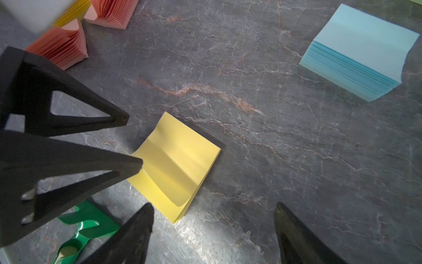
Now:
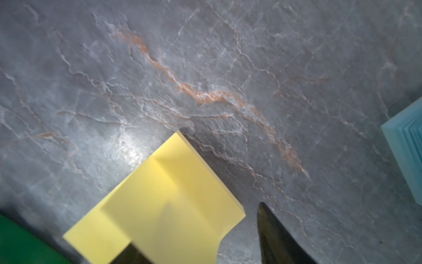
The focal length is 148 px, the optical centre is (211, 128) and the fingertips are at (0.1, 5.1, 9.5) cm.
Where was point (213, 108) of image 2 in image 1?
[186, 96]
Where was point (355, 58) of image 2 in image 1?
[260, 38]
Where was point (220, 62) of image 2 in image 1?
[184, 73]
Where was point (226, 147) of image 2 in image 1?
[199, 114]
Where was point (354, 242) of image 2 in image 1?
[330, 153]
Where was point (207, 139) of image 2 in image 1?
[187, 113]
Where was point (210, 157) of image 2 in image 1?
[191, 124]
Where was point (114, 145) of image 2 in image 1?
[137, 135]
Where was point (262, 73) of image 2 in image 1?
[208, 68]
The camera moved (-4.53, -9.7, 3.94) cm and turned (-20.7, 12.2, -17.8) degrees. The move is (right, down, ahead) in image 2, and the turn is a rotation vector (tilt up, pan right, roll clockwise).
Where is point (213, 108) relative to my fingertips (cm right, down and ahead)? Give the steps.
Same point in image 1: (186, 96)
Lens distortion: small
With the camera's turn undone = (186, 96) rotated by (20.7, -12.2, 17.8) degrees = (168, 15)
Shift in y = 15 - 108 = -93 px
Pixels from centre = 15 - 128 = -113 px
Depth = (focal length * move down - pixels from centre * move ahead) / shift = (148 * (-9.7) - (-113) * 3.94) / (-93) = (-1435.6 - (-445.22)) / (-93) = -990.38 / (-93) = 10.6 cm
Right of the camera ≈ 0.1 cm
Down from the camera ≈ -1.3 cm
Offset = (right, down, depth) - fingertips = (0.1, -1.3, 10.6) - (0.1, 5.1, 9.5) = (0.0, -6.4, 1.1) cm
Between the fingers? no
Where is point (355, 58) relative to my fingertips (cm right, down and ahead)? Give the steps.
Same point in image 1: (260, 38)
Lens distortion: small
With the camera's turn undone = (260, 38) rotated by (20.7, -12.2, 17.8) degrees = (277, -24)
Shift in y = -24 - 58 = -82 px
Pixels from centre = -24 - 128 = -152 px
Depth = (focal length * move down - pixels from centre * move ahead) / shift = (148 * (-9.7) - (-152) * 3.94) / (-82) = (-1435.6 - (-598.88)) / (-82) = -836.72 / (-82) = 10.2 cm
Right of the camera ≈ 10.0 cm
Down from the camera ≈ -4.5 cm
Offset = (right, down, depth) - fingertips = (10.0, -4.5, 10.2) - (0.1, 5.1, 9.5) = (9.9, -9.6, 0.7) cm
Between the fingers? no
